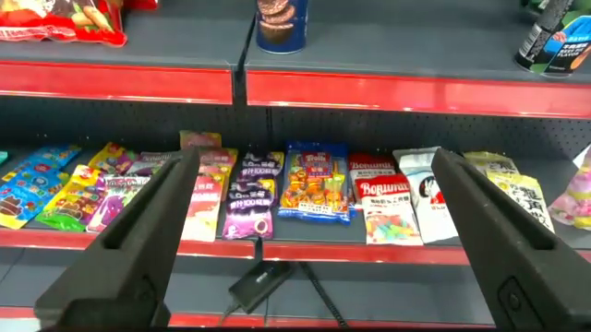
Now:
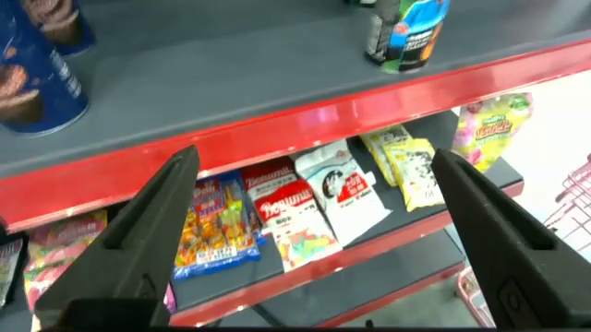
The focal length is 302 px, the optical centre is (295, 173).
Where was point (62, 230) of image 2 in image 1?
[204, 154]
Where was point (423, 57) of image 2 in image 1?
[571, 66]
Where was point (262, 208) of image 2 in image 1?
[361, 186]
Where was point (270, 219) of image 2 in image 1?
[365, 197]
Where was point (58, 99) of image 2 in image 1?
[298, 33]
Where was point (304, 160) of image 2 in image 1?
[408, 160]
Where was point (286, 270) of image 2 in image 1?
[368, 243]
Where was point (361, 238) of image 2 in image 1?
[443, 242]
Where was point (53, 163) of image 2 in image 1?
[286, 69]
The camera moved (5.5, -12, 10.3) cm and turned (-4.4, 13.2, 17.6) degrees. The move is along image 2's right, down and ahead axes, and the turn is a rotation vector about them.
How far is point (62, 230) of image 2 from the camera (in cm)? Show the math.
Match in image 1: (204, 154)
Lens distortion: small
Without the rotation = (204, 154) rotated by (4.4, -13.2, -17.6) degrees = (116, 171)
Shift in y = 171 - 230 = -59 px
Pixels from centre = 171 - 173 = -2 px
Depth = (focal length * move down - pixels from centre * move ahead) / shift = (302 * (-12) - (-2) * 10.3) / (-59) = (-3624 - (-20.6)) / (-59) = -3603.4 / (-59) = 61.1 cm
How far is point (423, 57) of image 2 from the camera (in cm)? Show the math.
Match in image 1: (571, 66)
Lens distortion: small
Without the rotation = (571, 66) rotated by (4.4, -13.2, -17.6) degrees = (431, -3)
Shift in y = -3 - 57 = -60 px
Pixels from centre = -3 - 173 = -176 px
Depth = (focal length * move down - pixels from centre * move ahead) / shift = (302 * (-12) - (-176) * 10.3) / (-60) = (-3624 - (-1812.8)) / (-60) = -1811.2 / (-60) = 30.2 cm
